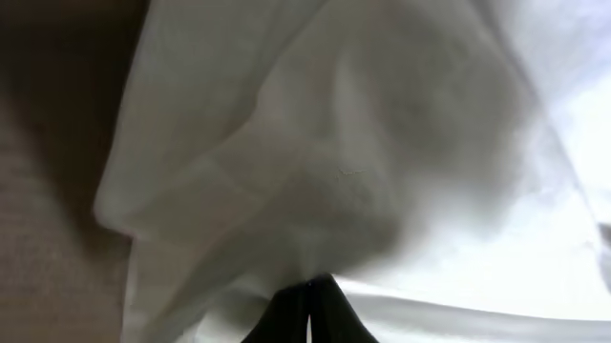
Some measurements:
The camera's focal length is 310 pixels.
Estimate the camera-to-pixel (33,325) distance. 7.8cm
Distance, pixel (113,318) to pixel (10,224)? 3.4cm
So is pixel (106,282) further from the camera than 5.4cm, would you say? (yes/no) yes
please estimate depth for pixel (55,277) 7.3cm
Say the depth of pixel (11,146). 5.7cm
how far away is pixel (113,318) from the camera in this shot 8.0cm
